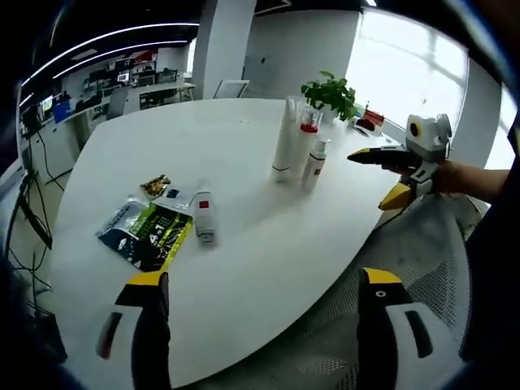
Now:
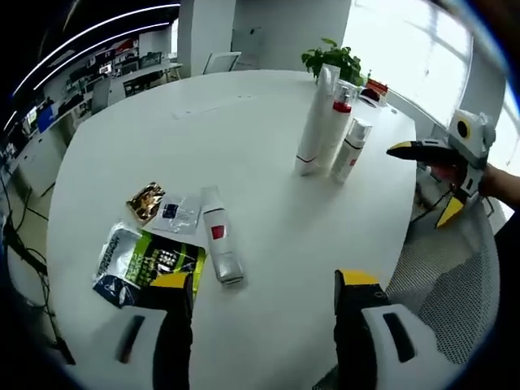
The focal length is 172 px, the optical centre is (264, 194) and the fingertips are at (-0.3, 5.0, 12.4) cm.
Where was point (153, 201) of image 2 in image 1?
[162, 186]
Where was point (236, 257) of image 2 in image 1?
[214, 223]
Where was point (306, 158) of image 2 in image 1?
[279, 167]
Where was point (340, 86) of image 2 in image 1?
[308, 112]
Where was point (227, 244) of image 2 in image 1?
[208, 212]
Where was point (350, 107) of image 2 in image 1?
[316, 128]
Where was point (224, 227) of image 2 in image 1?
[208, 202]
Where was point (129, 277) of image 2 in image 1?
[132, 231]
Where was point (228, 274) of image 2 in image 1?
[205, 230]
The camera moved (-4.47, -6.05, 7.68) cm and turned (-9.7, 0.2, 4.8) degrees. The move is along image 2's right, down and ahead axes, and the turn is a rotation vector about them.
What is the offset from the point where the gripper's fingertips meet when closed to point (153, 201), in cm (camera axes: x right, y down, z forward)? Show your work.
Same point in image 1: (162, 186)
Lens distortion: significant, but it mostly cancels in the depth
Corrected for the turn = (162, 186) rotated by (9.7, -0.2, -4.8) degrees = (158, 165)
Parallax in y = 165 - 201 = -36 px
Pixels from centre = 165 - 194 = -29 px
Depth = (focal length * move down - pixels from centre * move ahead) / parallax = (172 * (-6.05) - (-29) * 7.68) / (-36) = (-1040.6 - (-222.72)) / (-36) = -817.88 / (-36) = 22.7 cm
Right of the camera: about -17.1 cm
Down from the camera: about 1.1 cm
Offset = (right, down, depth) - fingertips = (-17.1, 1.1, 22.7) - (-0.3, 5.0, 12.4) = (-16.8, -3.9, 10.3) cm
Would the fingertips close on that exact spot? no
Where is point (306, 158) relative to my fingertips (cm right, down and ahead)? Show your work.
Same point in image 1: (279, 167)
Lens distortion: small
Corrected for the turn = (279, 167) rotated by (9.7, -0.2, -4.8) degrees = (275, 135)
Parallax in x = 275 - 306 = -31 px
Pixels from centre = 275 - 264 = 11 px
Depth = (focal length * move right - pixels from centre * move ahead) / parallax = (172 * (-4.47) - 11 * 7.68) / (-31) = (-768.84 - 84.48) / (-31) = -853.32 / (-31) = 27.5 cm
Right of the camera: about 7.1 cm
Down from the camera: about -6.0 cm
Offset = (right, down, depth) - fingertips = (7.1, -6.0, 27.5) - (-0.3, 5.0, 12.4) = (7.4, -11.0, 15.1) cm
Would the fingertips close on that exact spot? no
